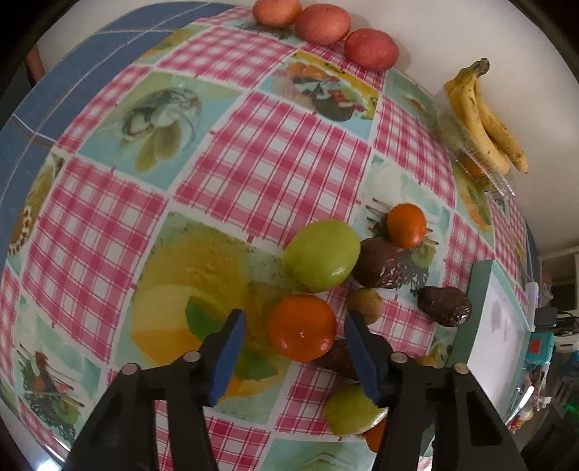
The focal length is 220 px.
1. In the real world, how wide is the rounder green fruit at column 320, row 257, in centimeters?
4.5
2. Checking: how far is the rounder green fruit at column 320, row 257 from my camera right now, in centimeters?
11.7
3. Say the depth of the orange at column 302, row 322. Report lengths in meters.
0.111
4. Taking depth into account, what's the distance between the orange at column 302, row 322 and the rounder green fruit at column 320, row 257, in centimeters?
3.6
